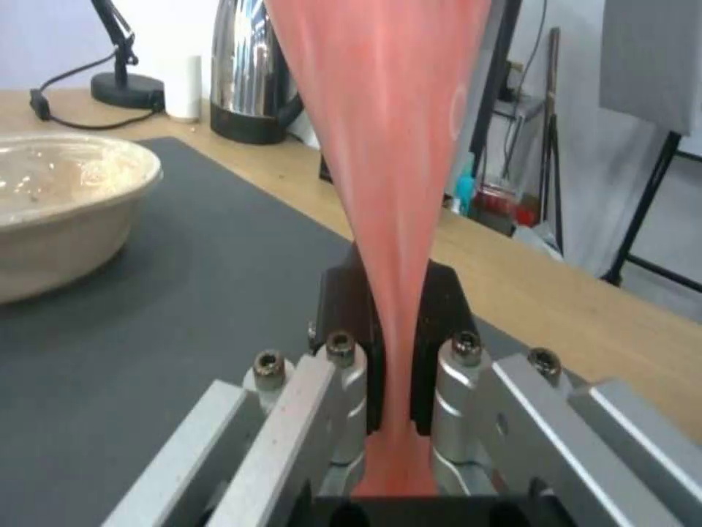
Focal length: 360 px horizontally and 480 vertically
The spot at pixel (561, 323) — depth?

43.7 cm

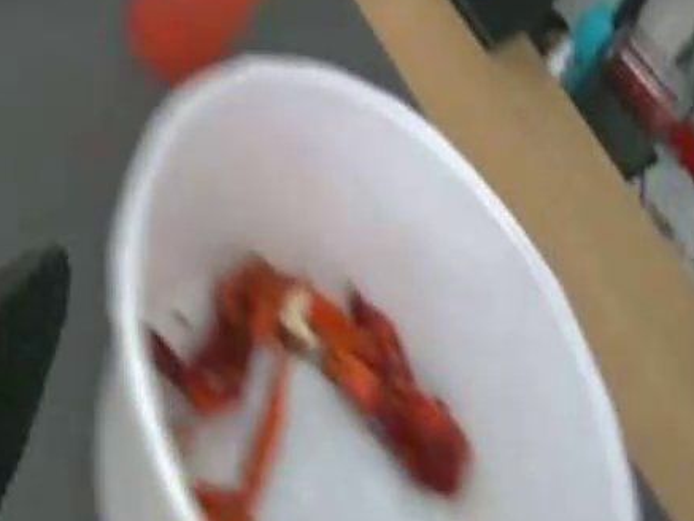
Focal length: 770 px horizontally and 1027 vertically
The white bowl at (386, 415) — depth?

37.1 cm

